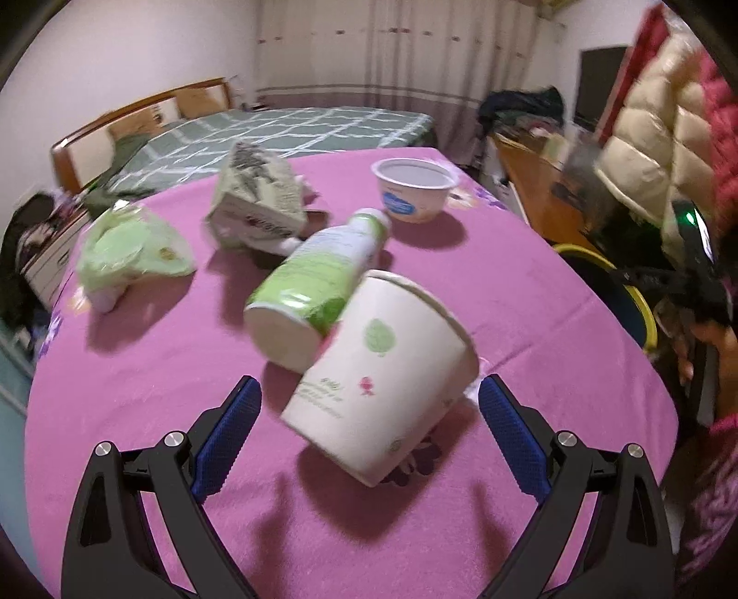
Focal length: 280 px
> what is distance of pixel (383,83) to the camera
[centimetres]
Approximately 228.7 centimeters
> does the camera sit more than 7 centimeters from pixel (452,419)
Yes
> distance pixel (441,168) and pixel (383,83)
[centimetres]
Approximately 291.4 centimeters
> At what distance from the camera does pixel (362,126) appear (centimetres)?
Approximately 139.8 centimeters
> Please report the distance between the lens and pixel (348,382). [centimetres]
Approximately 11.0 centimeters
